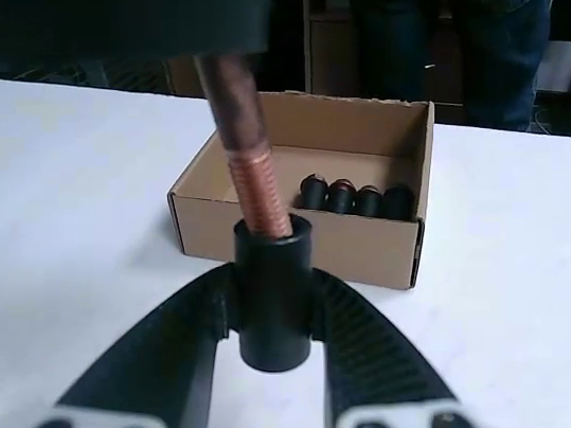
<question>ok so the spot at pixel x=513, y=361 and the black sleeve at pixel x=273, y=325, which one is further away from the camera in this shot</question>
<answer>the spot at pixel x=513, y=361</answer>
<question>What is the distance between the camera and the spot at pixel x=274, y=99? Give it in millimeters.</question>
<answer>399 millimeters</answer>
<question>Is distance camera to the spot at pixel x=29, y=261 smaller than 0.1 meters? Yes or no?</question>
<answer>no</answer>
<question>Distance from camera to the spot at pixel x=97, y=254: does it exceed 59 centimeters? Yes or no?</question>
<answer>no</answer>
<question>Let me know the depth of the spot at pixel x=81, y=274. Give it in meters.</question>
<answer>0.310 meters</answer>
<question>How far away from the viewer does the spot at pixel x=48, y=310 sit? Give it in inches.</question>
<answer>11.3 inches</answer>
